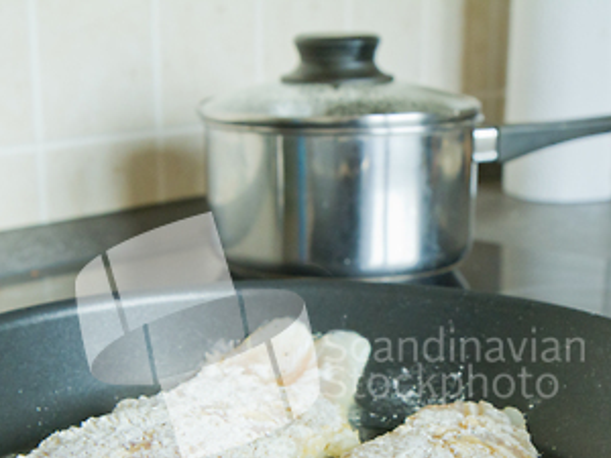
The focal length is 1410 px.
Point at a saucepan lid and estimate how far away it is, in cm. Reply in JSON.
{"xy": [339, 92], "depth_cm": 90.9}
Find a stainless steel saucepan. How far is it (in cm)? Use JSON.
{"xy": [359, 165], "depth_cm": 89.3}
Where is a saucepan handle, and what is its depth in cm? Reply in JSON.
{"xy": [559, 133], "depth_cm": 93.1}
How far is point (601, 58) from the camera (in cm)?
118.1
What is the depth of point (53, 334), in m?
0.782
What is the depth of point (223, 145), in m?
0.928
